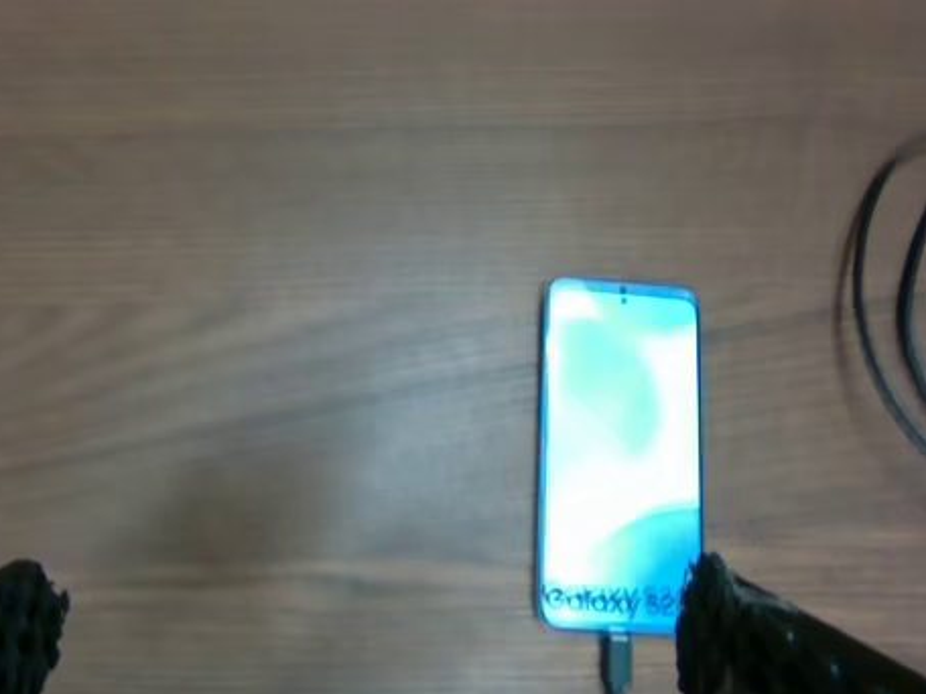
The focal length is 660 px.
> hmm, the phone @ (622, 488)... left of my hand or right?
Right
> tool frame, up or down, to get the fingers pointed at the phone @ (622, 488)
Down
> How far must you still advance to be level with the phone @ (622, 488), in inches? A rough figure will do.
7 in
